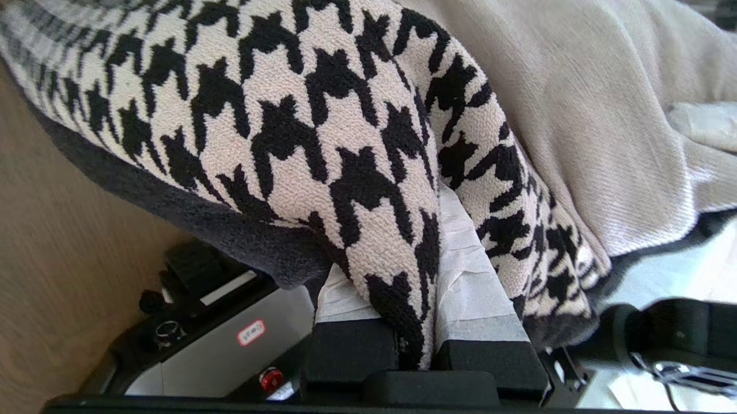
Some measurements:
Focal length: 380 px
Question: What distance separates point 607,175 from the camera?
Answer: ~6.6 inches

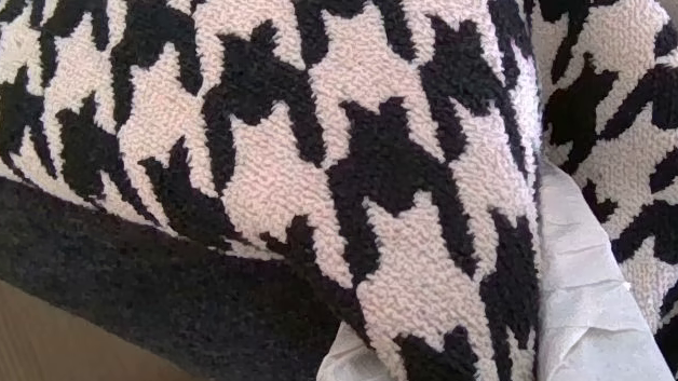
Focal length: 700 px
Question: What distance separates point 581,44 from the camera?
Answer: ~4.5 inches

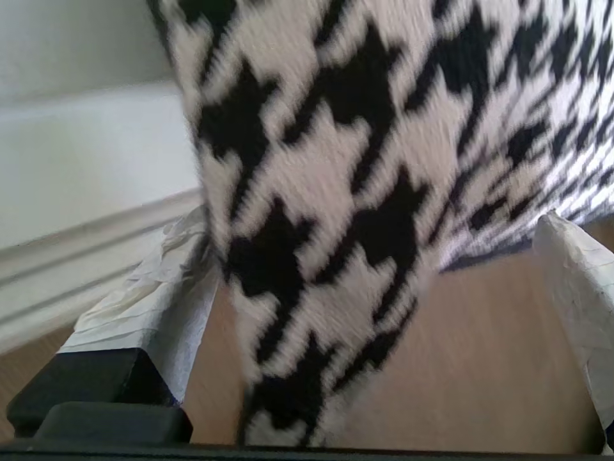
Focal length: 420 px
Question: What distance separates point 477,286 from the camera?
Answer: ~44.1 inches

